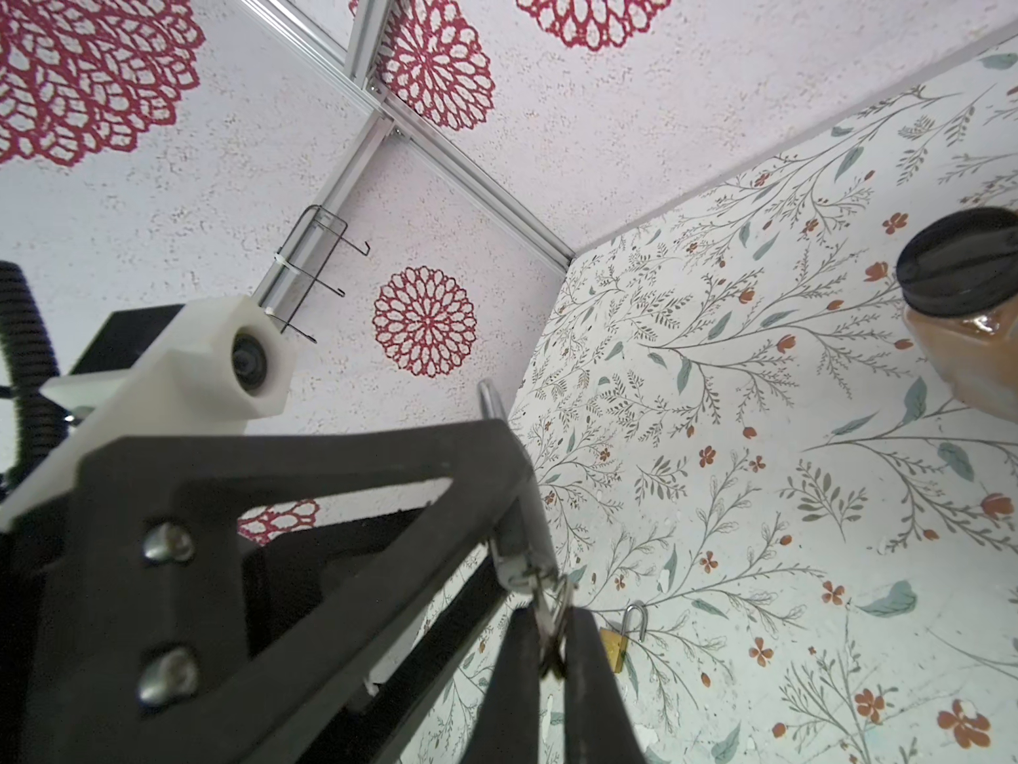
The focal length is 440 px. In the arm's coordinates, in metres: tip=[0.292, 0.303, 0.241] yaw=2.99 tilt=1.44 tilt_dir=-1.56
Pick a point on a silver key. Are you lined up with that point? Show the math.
Silver key: at (545, 622)
Spot straight below the gripper: (549, 634)
Error right in the picture ~ 0.005 m
Error up in the picture ~ -0.001 m
Picture right, in the arm's axes = (cos(yaw), sin(yaw)) = (cos(2.99), sin(2.99)) = (-0.989, 0.151)
Picture up, in the arm's axes = (-sin(yaw), cos(yaw)) = (-0.151, -0.989)
Move = error right * picture right + error up * picture up = 0.005 * (-0.989, 0.151) + (-0.001) * (-0.151, -0.989) = (-0.005, 0.002) m
Target = tip + move = (0.292, 0.303) + (-0.005, 0.002) = (0.287, 0.305) m
Distance to move = sqrt((-0.005)**2 + 0.002**2) = 0.005 m
Lined up (within 0.02 m)? 0.005 < 0.02, so yes
